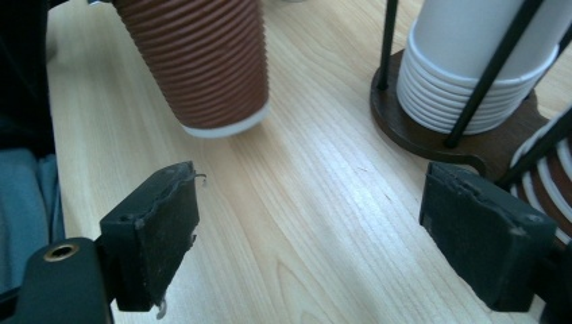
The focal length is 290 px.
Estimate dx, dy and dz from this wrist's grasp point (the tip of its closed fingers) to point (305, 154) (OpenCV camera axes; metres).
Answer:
(0.006, -0.012, 0.102)

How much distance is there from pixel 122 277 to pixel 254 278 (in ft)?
0.402

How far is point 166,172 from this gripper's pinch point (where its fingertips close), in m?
0.051

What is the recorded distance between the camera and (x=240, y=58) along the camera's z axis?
15.1 centimetres

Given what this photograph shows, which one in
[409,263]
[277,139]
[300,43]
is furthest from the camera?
[300,43]

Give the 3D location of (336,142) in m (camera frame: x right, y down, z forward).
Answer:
(0.038, -0.014, 0.215)

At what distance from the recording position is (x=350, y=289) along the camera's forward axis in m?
0.165

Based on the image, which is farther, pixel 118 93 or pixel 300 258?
pixel 118 93

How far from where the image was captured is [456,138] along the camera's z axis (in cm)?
17.8

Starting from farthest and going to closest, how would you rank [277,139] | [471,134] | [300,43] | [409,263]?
[300,43], [277,139], [471,134], [409,263]

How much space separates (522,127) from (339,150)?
0.381 feet

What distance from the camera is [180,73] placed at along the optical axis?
147 mm

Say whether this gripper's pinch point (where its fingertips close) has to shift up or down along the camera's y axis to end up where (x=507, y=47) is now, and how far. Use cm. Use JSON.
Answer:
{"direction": "up", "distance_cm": 5.5}

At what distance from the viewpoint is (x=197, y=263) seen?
0.609 ft

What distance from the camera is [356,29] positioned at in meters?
0.274

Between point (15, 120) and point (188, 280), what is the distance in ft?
0.824

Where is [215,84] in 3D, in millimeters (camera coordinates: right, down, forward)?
(-37, -41, 153)

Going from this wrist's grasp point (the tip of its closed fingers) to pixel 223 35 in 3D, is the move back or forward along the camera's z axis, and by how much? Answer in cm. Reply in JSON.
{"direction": "forward", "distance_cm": 2.5}

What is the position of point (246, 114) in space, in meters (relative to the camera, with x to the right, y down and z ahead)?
(-0.023, -0.028, 0.175)

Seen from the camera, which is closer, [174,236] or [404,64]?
[174,236]

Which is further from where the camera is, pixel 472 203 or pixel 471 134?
pixel 471 134

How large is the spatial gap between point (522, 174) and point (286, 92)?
0.554 feet

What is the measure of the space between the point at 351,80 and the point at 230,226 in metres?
0.151

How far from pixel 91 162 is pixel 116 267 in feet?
0.728

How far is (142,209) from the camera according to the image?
0.064 metres

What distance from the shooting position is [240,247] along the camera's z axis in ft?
0.612

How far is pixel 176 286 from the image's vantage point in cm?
18.0
